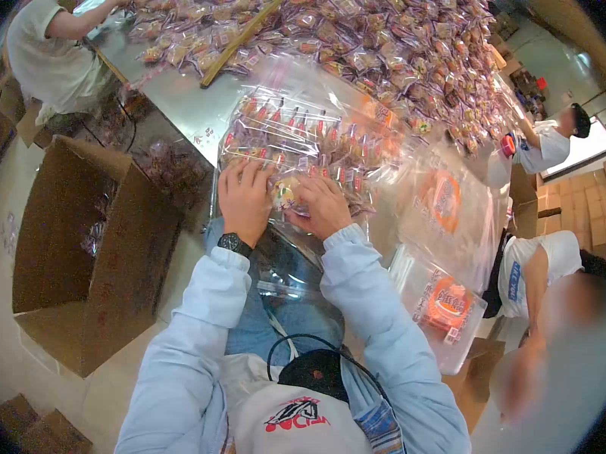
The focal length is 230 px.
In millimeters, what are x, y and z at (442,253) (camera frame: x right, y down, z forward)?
(401, 76, 581)

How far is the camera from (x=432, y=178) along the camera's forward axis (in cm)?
60.1

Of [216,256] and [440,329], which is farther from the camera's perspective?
[440,329]

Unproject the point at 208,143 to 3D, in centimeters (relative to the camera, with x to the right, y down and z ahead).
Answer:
(-19.9, -17.6, 44.1)

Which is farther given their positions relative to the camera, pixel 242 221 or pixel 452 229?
pixel 452 229

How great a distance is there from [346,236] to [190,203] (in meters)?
0.852

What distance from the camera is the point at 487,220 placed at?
0.660 m

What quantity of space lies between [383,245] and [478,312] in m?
0.420

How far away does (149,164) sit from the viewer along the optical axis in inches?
34.96

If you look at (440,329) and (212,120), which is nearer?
(212,120)

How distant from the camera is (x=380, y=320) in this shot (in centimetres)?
34.7

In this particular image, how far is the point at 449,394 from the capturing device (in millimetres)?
210

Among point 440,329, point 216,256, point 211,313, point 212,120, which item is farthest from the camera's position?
point 440,329

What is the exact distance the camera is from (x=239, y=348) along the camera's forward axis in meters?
0.427

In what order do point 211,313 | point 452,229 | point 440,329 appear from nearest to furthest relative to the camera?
point 211,313 → point 440,329 → point 452,229

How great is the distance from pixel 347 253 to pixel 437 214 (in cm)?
38.6

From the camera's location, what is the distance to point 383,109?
52.7 cm

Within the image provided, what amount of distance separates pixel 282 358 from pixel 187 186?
882mm

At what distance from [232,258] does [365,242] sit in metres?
0.223

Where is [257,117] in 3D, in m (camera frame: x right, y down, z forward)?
(-0.089, -0.216, 0.417)

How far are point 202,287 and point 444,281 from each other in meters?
0.554

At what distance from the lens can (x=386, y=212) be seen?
0.541m

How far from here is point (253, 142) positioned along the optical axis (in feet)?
1.365
